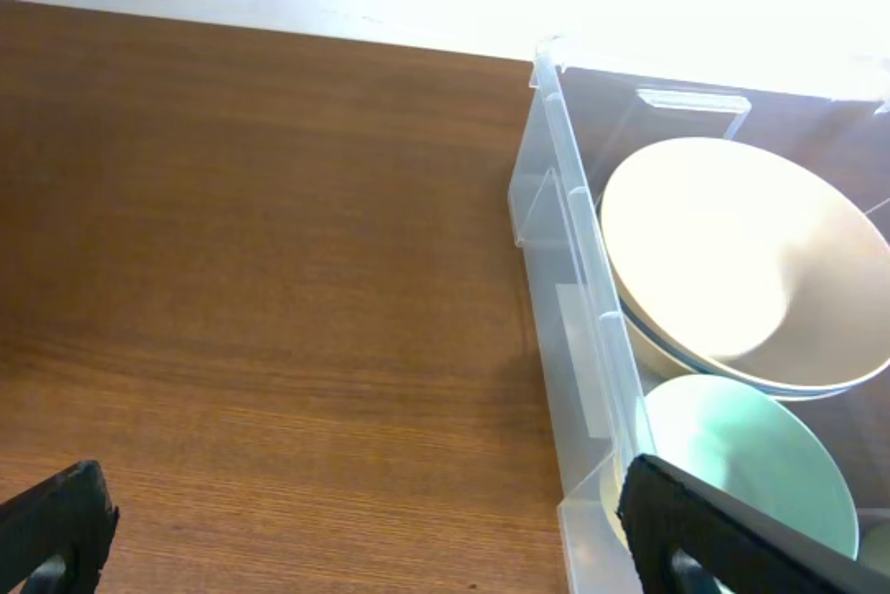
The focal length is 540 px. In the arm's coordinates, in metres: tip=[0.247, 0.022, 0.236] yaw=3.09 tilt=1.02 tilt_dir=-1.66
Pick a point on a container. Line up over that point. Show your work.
Container: at (610, 108)
Spot straight below the gripper: (340, 590)
Gap right in the picture ≈ 0.198 m
Gap up in the picture ≈ 0.332 m
Picture right, in the arm's axes = (cos(yaw), sin(yaw)) = (cos(3.09), sin(3.09)) = (-0.999, 0.052)
Picture up, in the arm's axes = (-sin(yaw), cos(yaw)) = (-0.052, -0.999)
Move = gap right * picture right + gap up * picture up = 0.198 * (-0.999, 0.052) + 0.332 * (-0.052, -0.999) = (-0.215, -0.321) m
Target = tip + move = (0.247, 0.022) + (-0.215, -0.321) = (0.032, -0.299) m
Length of the move = sqrt((-0.215)^2 + (-0.321)^2) = 0.386 m
Lined up before moving (within 0.02 m)? 0.386 >= 0.02, so no
